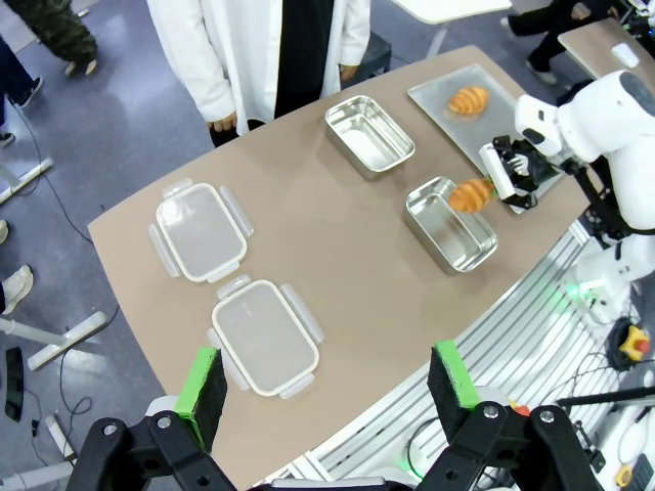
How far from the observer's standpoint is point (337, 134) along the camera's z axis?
73.2cm

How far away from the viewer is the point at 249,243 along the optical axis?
684mm

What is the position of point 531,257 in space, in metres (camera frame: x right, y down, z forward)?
(0.458, 0.014, 0.747)

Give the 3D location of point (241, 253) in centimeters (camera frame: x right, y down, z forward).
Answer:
(-15.7, 0.4, 66.6)

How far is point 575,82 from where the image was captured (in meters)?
2.42

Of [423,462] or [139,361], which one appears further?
[139,361]

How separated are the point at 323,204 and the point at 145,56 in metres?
2.06

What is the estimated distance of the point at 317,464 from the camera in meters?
0.68

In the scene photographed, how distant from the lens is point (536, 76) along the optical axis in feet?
7.65

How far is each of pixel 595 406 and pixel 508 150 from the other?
804 mm

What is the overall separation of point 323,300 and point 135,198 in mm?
434

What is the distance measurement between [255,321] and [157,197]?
0.32 m

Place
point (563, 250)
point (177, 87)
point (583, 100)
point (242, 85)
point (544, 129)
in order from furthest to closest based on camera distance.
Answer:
point (177, 87)
point (563, 250)
point (242, 85)
point (544, 129)
point (583, 100)

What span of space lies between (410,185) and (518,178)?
12.15 inches

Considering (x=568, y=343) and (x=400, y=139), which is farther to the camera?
(x=568, y=343)

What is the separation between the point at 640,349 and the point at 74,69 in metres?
3.20

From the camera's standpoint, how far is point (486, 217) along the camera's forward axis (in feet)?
2.52

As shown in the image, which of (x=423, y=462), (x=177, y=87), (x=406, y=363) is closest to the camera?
(x=406, y=363)

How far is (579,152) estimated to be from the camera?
1.320ft

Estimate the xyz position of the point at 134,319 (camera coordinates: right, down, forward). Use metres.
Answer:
(-0.352, 0.125, 0.609)

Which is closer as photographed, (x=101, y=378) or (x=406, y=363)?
(x=406, y=363)

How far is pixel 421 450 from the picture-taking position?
0.70 m

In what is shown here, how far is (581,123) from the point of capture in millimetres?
381
